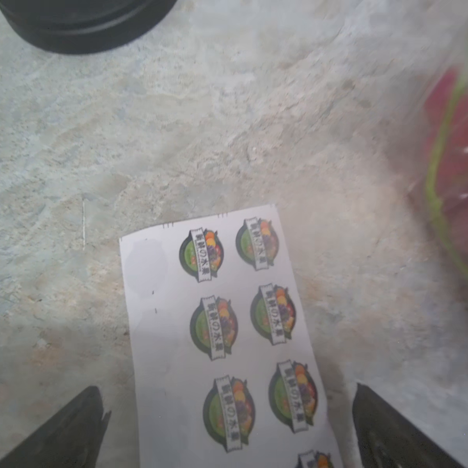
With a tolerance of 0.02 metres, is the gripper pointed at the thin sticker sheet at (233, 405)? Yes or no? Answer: yes
